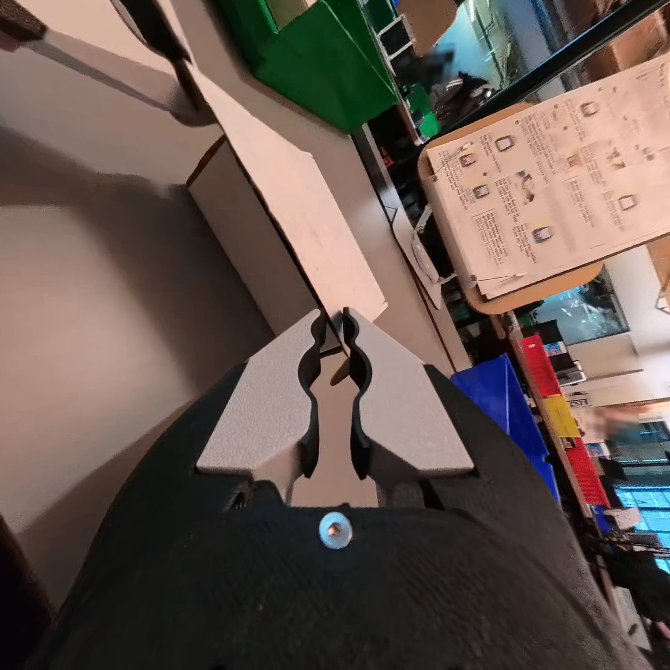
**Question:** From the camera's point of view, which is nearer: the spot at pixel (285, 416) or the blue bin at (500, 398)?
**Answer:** spot at pixel (285, 416)

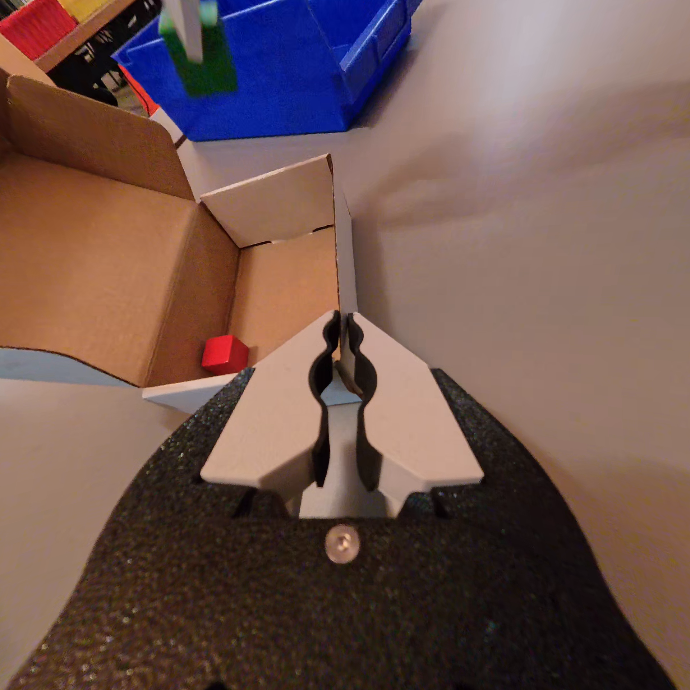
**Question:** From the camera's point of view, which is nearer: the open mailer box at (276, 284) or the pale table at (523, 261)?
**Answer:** pale table

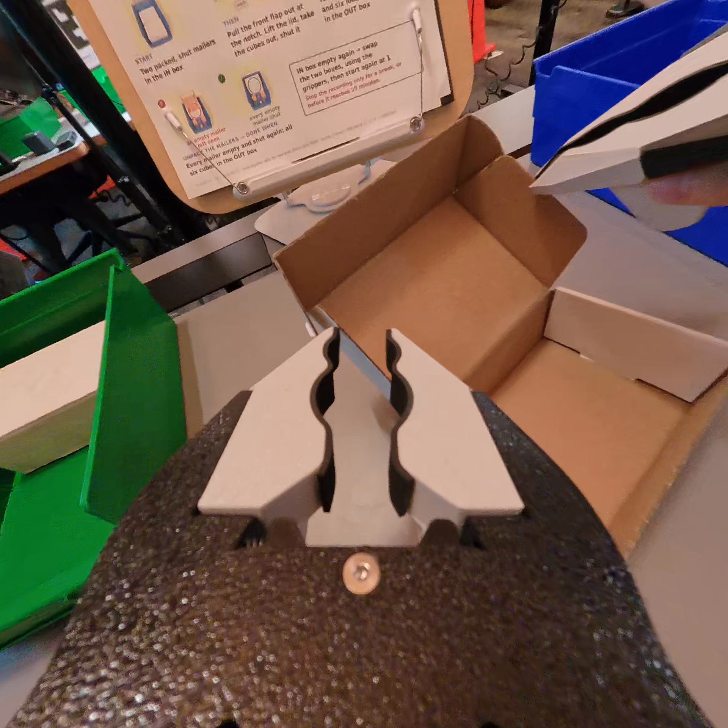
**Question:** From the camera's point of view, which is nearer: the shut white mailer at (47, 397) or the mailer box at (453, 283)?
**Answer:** mailer box

